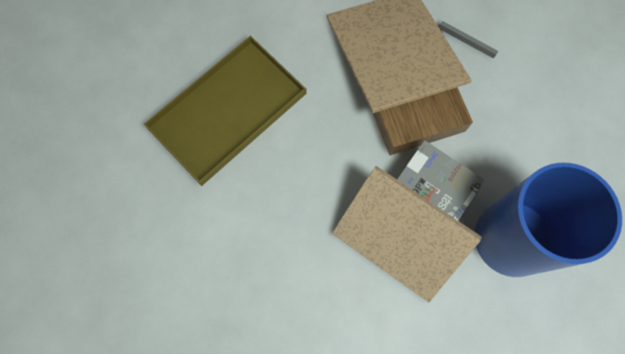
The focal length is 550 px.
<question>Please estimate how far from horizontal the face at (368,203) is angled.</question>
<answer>roughly 42°</answer>
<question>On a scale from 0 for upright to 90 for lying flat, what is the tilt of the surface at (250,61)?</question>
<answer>roughly 90°</answer>
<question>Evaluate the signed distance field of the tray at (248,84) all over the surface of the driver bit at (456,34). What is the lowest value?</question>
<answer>roughly 0.145 meters</answer>
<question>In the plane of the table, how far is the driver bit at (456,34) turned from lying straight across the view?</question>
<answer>roughly 32°</answer>
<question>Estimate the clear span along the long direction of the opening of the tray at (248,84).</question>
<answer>roughly 0.127 meters</answer>
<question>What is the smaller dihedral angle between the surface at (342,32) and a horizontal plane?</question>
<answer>roughly 15°</answer>
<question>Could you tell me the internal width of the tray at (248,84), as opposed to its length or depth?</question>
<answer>roughly 0.073 meters</answer>
